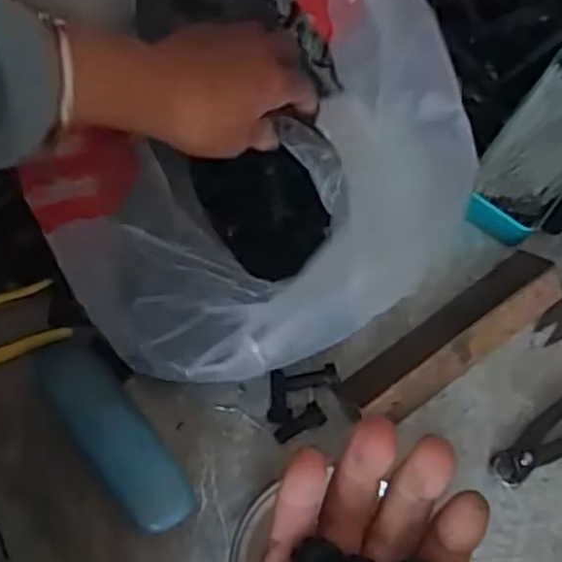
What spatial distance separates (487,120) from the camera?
648 millimetres

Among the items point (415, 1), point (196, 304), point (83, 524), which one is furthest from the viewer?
point (83, 524)

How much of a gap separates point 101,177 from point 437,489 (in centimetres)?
26.5

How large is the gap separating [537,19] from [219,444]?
0.416 metres

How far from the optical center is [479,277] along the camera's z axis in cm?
61.0

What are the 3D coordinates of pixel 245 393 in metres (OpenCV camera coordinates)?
(-0.027, 0.085, 0.561)

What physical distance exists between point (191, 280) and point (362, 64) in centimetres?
14.6

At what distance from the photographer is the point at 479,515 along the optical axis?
0.890 ft

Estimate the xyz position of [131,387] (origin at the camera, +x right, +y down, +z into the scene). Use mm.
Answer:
(-112, 80, 556)

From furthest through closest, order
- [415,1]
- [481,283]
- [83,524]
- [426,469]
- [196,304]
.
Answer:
[481,283] > [83,524] > [196,304] > [415,1] > [426,469]

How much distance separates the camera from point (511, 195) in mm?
603

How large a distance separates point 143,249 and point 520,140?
12.76 inches

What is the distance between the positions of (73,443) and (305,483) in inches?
12.88

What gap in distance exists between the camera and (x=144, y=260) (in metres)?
0.433

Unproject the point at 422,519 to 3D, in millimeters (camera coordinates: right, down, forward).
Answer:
(53, 90, 279)

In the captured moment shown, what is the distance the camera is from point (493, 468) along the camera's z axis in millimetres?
553

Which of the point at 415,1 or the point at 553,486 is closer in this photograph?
the point at 415,1

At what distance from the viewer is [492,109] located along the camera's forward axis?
649mm

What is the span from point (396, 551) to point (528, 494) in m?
0.322

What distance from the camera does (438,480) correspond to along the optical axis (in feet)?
0.890

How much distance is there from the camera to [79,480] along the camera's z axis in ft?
1.773

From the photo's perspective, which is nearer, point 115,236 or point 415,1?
point 415,1

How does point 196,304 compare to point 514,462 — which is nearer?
point 196,304
